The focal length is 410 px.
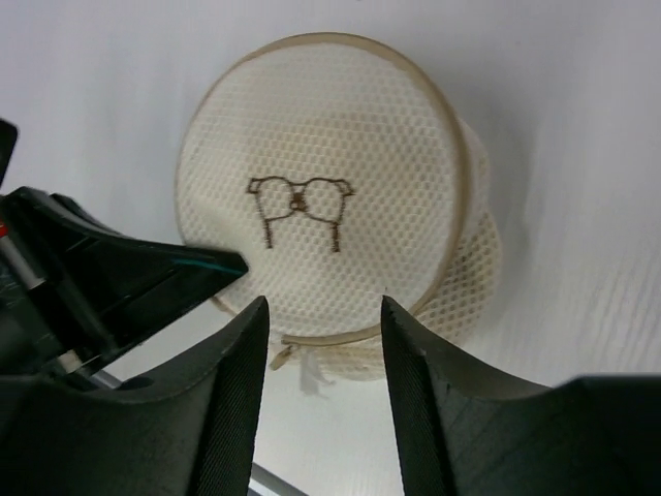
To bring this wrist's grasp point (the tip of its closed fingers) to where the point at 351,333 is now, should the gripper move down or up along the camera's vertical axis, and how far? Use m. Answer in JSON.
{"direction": "down", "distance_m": 0.023}

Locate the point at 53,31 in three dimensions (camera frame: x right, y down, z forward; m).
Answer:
(-0.290, -0.229, 0.421)

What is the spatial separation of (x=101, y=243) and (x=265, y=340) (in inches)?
5.12

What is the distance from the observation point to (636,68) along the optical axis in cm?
18.5

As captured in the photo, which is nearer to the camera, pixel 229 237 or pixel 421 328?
pixel 421 328

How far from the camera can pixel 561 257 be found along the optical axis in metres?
0.204

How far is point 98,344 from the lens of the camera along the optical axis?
0.673 feet

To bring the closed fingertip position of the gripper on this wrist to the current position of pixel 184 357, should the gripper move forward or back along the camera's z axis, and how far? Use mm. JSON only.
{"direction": "back", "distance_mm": 57}

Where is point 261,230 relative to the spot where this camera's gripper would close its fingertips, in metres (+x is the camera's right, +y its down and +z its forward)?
(-0.035, -0.031, 0.075)

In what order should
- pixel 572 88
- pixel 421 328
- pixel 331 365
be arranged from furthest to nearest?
pixel 331 365 > pixel 572 88 > pixel 421 328

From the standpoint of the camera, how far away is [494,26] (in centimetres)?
21.4

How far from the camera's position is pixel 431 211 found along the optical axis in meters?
0.183

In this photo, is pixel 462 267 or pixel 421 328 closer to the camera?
pixel 421 328

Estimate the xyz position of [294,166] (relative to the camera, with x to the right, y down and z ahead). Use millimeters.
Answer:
(-18, -43, 211)

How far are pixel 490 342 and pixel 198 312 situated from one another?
0.743ft

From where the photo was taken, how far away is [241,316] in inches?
4.89

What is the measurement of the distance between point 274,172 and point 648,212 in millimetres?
182

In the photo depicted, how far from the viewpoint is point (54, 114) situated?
0.428 m

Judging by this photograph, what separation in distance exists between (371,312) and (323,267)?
0.034 m

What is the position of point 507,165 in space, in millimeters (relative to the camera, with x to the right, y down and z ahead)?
(95, -44, 214)

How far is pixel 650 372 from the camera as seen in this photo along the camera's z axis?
188 millimetres

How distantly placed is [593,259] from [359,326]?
0.120 m

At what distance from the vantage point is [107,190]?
1.270 ft

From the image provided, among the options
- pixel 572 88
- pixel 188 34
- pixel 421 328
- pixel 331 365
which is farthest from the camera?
pixel 188 34

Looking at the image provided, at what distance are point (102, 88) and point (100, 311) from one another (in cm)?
27.3

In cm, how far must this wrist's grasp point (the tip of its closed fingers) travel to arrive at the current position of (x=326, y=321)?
6.8
